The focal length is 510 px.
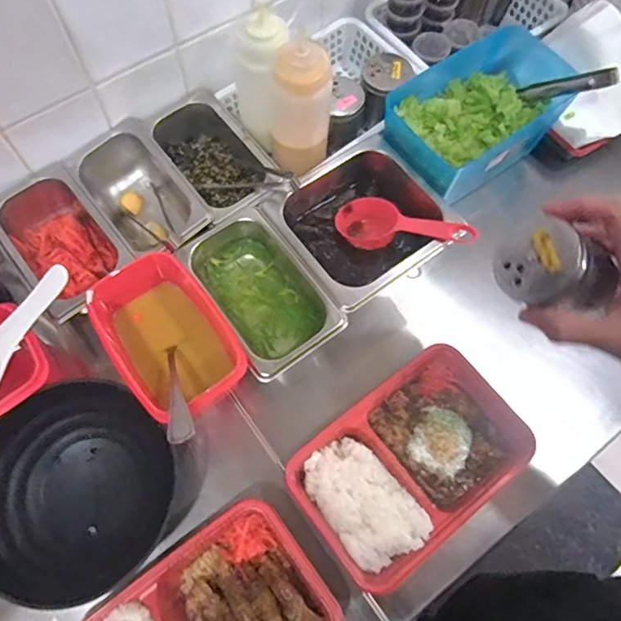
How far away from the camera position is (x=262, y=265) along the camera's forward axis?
575 mm

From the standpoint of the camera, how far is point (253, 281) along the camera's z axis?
0.564 m

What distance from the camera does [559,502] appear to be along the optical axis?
1.248 m

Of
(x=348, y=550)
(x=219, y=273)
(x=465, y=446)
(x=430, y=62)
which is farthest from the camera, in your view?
(x=430, y=62)

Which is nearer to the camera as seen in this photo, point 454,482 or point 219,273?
point 454,482

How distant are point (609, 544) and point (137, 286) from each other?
1.250 metres

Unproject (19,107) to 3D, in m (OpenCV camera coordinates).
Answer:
(-0.288, -0.201, 0.498)

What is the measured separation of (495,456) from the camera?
516mm

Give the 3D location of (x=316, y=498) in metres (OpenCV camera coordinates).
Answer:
(0.005, 0.176, 0.483)

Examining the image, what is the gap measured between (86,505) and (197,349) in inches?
7.00

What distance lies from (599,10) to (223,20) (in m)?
0.441

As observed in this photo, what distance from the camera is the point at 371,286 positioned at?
53.1cm

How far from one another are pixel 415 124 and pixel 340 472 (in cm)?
39.0

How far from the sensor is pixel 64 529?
467 millimetres

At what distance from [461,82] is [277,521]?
1.782 ft

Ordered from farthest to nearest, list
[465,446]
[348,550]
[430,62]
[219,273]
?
[430,62] → [219,273] → [465,446] → [348,550]

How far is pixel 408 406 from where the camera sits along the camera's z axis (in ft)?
1.746

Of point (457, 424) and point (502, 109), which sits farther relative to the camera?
point (502, 109)

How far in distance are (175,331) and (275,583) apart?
261 millimetres

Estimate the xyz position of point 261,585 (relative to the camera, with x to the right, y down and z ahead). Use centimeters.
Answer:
(-4.4, 24.7, 46.3)

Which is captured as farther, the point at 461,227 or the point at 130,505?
the point at 461,227

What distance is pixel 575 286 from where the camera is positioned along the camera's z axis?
1.190 ft

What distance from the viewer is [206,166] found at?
0.625 m
